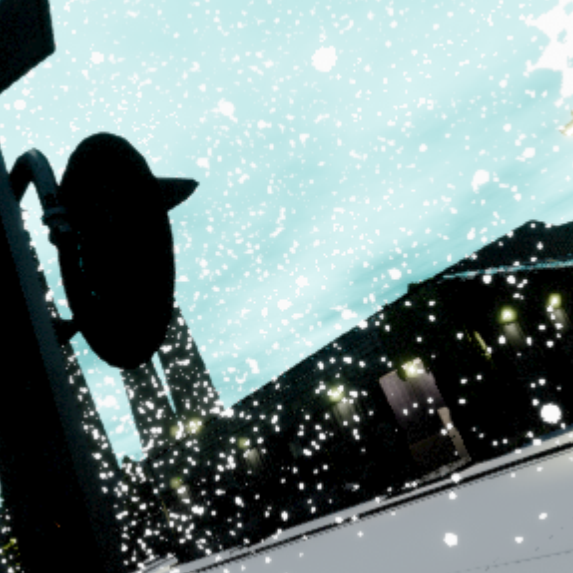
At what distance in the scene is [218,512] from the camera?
138ft

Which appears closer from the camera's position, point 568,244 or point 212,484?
point 568,244

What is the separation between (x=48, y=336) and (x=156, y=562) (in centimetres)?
7567

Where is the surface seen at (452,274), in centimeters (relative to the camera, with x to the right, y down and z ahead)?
(766, -46, 2891)

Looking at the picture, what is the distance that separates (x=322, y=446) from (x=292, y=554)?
8442mm

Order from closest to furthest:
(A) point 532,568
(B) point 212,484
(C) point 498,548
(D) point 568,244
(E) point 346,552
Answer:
1. (A) point 532,568
2. (C) point 498,548
3. (E) point 346,552
4. (D) point 568,244
5. (B) point 212,484

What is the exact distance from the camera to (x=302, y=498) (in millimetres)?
35495

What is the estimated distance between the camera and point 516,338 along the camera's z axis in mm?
29552

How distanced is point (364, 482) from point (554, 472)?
1513 centimetres

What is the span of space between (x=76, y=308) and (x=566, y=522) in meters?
12.1

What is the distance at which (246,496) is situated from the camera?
129 feet

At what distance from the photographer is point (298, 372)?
3458 centimetres

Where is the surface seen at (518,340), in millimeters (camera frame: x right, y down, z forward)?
(11012, 2637, 29574)

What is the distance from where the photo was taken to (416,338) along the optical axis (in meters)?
28.3

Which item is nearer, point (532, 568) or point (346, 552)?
point (532, 568)

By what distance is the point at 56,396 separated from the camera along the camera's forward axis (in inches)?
75.5

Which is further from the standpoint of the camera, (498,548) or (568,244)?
(568,244)

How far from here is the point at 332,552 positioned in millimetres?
21456

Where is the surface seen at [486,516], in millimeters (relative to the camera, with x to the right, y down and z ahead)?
(5114, 5891, 15810)

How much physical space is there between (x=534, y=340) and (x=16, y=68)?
31210mm

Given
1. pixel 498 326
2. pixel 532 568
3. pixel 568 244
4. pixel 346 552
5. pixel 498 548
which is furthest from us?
pixel 568 244

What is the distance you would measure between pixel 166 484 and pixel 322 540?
76.2 ft

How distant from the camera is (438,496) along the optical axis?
23.9 m
